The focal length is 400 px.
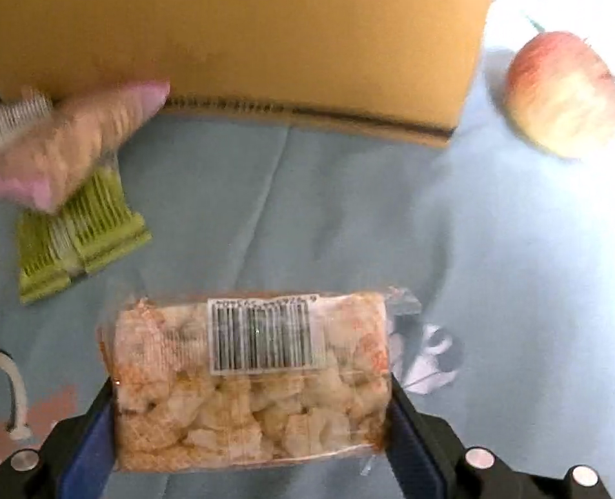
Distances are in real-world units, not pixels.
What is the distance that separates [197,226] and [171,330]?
10.5 centimetres

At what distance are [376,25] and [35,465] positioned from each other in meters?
0.19

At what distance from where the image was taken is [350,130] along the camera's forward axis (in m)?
0.22

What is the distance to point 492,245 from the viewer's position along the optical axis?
7.40 inches

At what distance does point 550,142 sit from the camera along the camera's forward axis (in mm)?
199

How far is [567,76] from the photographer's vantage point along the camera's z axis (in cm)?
16.5

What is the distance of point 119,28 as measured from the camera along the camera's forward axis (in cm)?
16.9

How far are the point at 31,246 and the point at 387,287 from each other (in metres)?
0.19

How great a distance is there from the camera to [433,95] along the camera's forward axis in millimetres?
183

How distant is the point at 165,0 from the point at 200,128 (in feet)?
0.29

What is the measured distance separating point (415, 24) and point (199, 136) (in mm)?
140

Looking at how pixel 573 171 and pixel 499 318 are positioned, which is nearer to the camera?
pixel 499 318

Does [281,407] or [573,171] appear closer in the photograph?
[281,407]

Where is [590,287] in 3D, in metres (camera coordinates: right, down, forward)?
(0.154, 0.017, 0.175)

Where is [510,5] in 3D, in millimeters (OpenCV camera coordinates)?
(199, -230, 287)

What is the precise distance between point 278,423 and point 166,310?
1.65 inches

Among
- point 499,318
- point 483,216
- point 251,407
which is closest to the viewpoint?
point 251,407

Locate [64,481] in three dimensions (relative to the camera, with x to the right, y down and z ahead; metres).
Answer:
(-0.046, 0.045, 0.057)

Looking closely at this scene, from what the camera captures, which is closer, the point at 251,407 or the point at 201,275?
the point at 251,407

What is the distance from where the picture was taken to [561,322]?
16.7cm

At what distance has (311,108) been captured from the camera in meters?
0.21

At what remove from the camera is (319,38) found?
6.55 inches

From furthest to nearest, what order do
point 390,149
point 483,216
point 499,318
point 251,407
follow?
point 390,149 > point 483,216 > point 499,318 > point 251,407
